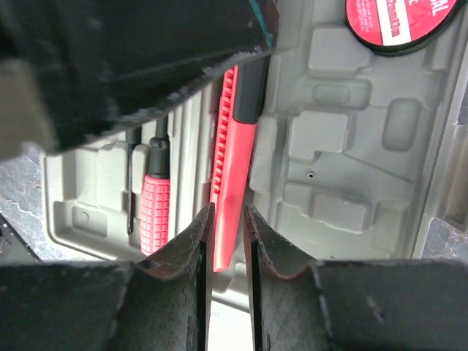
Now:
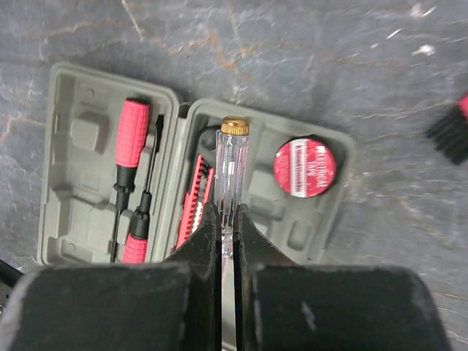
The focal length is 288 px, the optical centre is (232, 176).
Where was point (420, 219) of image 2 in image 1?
out of view
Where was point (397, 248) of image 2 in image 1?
out of view
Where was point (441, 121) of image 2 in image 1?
out of view
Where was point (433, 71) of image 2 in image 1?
out of view
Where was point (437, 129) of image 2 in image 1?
out of view
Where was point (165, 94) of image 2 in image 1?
hidden
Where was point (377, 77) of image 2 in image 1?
out of view
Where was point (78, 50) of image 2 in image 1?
out of view
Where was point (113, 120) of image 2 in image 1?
hidden
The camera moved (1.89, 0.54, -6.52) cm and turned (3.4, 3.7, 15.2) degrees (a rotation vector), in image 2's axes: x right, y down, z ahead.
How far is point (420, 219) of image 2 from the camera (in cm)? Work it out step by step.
Match in image 1: out of view, so can't triangulate
Estimated depth ≈ 20.6 cm
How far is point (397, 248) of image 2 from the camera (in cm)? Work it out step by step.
Match in image 1: out of view, so can't triangulate
Estimated depth ≈ 21.4 cm
